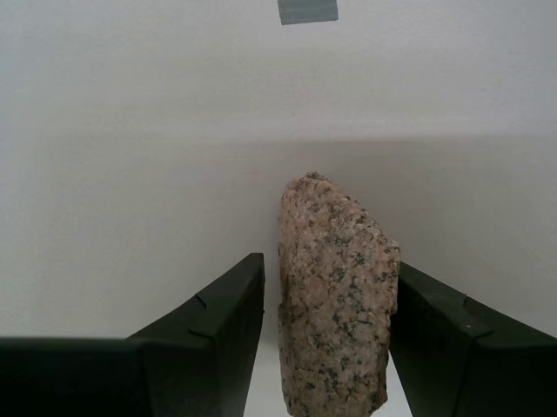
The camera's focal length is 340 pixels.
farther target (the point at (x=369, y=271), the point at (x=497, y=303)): point at (x=497, y=303)
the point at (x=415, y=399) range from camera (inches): 3
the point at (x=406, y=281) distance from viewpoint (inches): 3
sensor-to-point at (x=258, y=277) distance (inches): 4
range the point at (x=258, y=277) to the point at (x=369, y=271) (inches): 1
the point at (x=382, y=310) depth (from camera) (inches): 3
